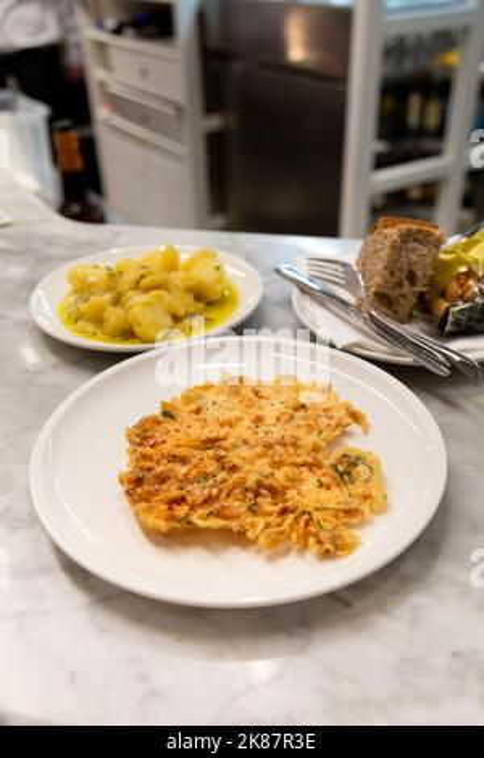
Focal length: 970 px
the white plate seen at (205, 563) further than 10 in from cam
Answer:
yes
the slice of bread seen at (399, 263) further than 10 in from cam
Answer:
yes
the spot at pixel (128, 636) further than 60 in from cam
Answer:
no
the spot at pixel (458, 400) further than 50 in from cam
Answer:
no
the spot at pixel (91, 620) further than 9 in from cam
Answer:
yes
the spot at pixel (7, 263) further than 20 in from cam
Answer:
yes
